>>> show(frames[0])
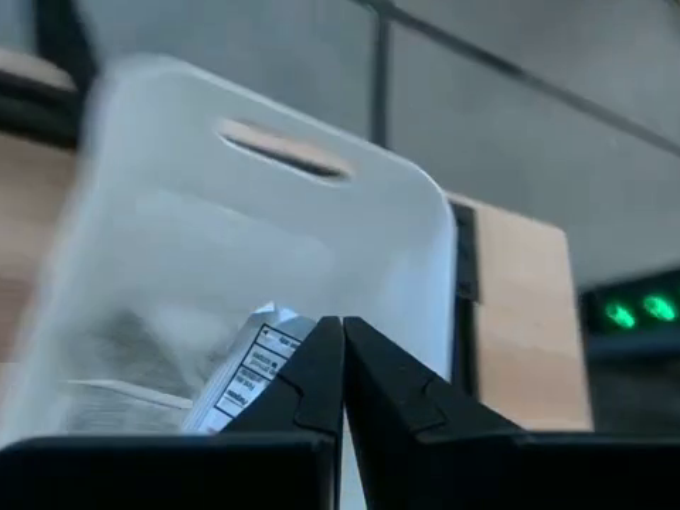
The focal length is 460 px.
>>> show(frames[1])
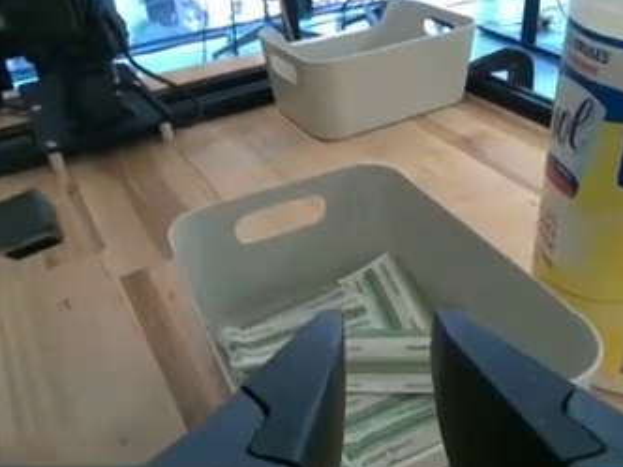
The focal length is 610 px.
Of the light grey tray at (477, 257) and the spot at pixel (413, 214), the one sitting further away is the spot at pixel (413, 214).
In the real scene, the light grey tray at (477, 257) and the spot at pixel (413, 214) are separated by 0.060 m, point to point.
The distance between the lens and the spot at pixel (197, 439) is 0.063 m.
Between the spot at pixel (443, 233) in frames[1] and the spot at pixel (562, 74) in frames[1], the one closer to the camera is the spot at pixel (562, 74) in frames[1].
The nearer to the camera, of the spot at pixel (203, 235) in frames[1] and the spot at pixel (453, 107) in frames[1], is the spot at pixel (203, 235) in frames[1].
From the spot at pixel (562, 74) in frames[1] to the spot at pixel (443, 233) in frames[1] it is 0.103 m.
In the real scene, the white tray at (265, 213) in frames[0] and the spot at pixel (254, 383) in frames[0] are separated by 0.125 m, point to point.
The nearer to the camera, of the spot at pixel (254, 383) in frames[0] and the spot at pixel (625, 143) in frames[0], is the spot at pixel (254, 383) in frames[0].
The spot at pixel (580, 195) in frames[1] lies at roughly 0.269 m from the camera.
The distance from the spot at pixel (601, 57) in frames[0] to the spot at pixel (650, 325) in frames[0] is 1.457 m.
